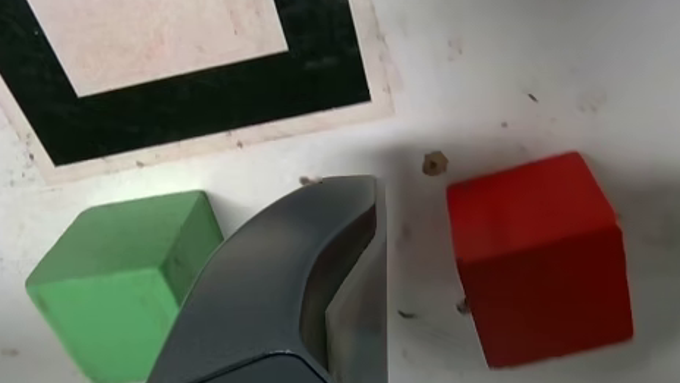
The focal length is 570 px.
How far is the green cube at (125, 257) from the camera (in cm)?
16.2
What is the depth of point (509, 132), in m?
0.158
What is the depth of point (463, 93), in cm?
15.2
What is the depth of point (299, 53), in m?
0.146
